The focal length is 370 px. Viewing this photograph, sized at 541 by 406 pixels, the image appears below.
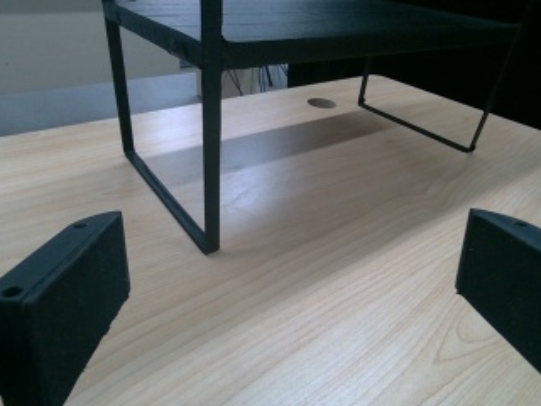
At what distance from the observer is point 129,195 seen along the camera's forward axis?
1.161 ft

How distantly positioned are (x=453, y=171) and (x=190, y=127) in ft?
1.144

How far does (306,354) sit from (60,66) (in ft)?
4.833

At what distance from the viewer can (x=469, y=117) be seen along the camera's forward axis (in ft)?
2.158

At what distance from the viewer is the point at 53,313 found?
0.060 metres

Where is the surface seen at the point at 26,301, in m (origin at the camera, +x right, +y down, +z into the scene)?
(-0.038, 0.015, 0.055)

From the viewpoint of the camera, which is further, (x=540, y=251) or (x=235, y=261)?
(x=235, y=261)

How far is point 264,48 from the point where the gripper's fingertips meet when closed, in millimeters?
152

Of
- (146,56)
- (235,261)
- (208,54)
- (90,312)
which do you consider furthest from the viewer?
(146,56)

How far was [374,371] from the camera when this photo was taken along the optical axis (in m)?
0.226

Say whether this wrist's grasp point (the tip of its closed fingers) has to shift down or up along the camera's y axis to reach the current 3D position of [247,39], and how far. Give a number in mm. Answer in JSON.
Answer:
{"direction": "up", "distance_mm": 105}

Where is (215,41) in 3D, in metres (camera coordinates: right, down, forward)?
(-0.030, -0.089, 0.199)

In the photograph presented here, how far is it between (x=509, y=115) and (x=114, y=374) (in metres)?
0.928

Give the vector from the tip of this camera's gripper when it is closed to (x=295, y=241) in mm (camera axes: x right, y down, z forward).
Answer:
(16, 27, 211)

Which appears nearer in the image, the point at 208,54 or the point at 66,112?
the point at 208,54

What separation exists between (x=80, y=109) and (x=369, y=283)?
1811 millimetres

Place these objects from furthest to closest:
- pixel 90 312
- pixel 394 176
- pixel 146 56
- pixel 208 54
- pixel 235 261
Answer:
pixel 146 56, pixel 394 176, pixel 235 261, pixel 208 54, pixel 90 312

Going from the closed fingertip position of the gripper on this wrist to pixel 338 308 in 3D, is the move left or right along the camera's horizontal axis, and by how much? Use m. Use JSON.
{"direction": "right", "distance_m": 0.044}

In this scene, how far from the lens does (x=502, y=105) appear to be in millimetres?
835

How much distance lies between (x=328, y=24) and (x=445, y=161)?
276 mm

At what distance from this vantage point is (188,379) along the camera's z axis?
20.7 cm

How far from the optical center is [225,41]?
0.209 metres

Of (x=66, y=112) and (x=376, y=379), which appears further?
(x=66, y=112)

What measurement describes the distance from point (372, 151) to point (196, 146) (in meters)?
0.232

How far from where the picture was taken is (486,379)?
0.753 ft

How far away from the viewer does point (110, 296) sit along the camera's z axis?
0.271ft

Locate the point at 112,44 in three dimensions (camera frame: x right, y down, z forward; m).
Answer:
(-0.151, -0.151, 0.340)
